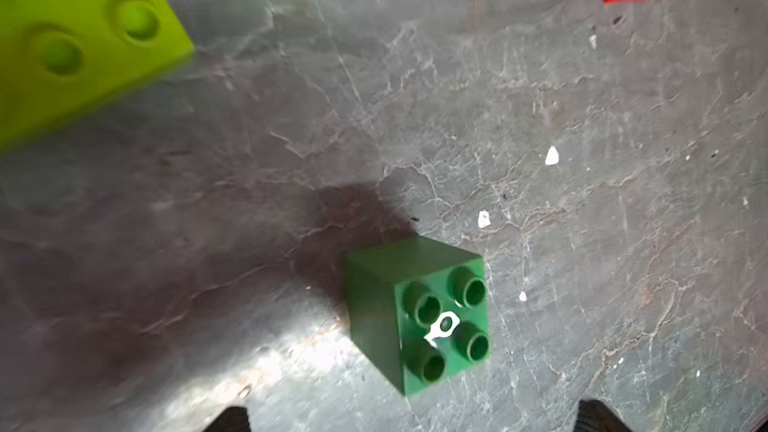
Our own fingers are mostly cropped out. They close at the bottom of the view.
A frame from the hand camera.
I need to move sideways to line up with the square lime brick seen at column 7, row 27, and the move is 79 mm to the left.
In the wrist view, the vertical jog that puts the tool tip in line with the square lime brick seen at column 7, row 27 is 81 mm up.
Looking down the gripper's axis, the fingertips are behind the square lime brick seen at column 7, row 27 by 21 mm.
